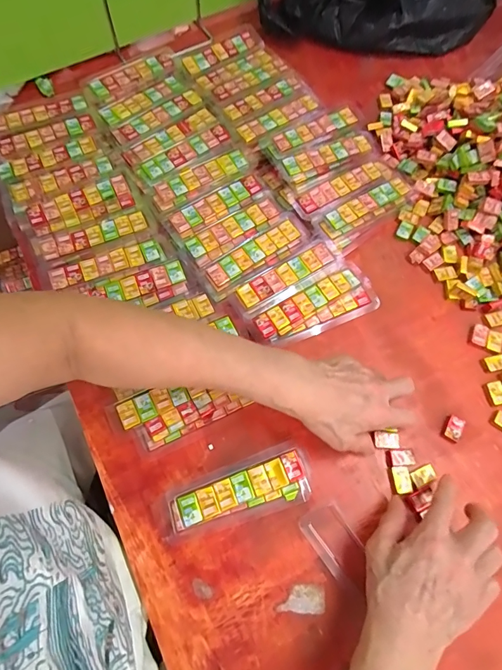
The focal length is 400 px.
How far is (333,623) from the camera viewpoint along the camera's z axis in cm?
36.0

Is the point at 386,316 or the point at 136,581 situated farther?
the point at 386,316

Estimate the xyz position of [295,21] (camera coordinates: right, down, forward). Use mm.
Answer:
(71, -497, 629)

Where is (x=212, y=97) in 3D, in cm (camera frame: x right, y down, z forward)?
(-5.3, -32.9, 55.0)

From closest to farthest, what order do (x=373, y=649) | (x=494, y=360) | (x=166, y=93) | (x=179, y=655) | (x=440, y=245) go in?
(x=373, y=649)
(x=179, y=655)
(x=494, y=360)
(x=440, y=245)
(x=166, y=93)

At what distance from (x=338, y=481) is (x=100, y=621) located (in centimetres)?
23.6

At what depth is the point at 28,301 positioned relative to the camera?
28.5 cm

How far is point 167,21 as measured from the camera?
0.681m

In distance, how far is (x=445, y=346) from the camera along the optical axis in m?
0.464

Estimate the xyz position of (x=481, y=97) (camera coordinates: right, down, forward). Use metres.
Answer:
(0.321, -0.331, 0.552)

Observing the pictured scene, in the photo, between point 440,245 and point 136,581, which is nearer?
point 136,581

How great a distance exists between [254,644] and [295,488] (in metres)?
0.135

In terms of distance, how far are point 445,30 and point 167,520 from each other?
0.811m

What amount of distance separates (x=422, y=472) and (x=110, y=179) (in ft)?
1.592

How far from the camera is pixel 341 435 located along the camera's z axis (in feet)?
1.157

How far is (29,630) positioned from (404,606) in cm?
25.9

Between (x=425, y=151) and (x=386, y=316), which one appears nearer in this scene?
(x=386, y=316)

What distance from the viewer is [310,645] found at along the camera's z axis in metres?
0.353

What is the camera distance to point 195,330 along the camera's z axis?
320 millimetres

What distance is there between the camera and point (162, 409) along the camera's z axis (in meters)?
0.388

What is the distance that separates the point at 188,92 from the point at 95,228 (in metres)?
0.247

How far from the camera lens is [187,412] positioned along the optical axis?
39.6 cm

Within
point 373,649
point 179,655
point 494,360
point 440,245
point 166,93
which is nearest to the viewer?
point 373,649
